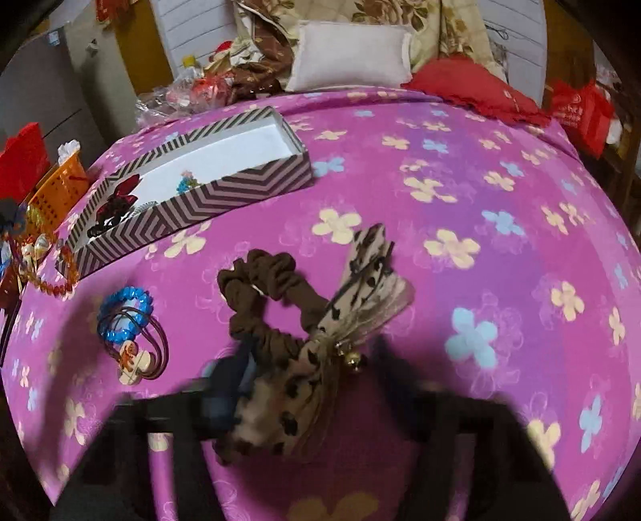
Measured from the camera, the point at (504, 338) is 0.11 m away.
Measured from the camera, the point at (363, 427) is 0.10 m away.
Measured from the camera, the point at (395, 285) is 0.13 m away.
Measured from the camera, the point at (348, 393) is 0.11 m away.
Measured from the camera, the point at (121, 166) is 0.44 m away.
